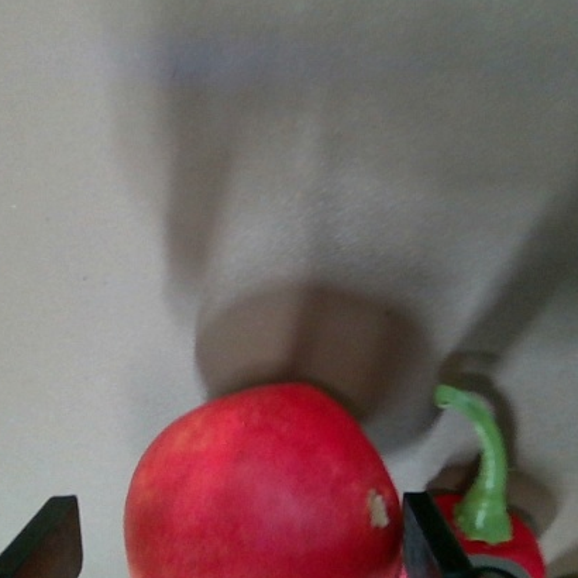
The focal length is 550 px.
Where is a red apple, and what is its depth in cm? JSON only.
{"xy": [264, 527], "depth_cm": 13.0}
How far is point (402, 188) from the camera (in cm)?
12.6
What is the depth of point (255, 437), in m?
0.140
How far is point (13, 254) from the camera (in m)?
0.171
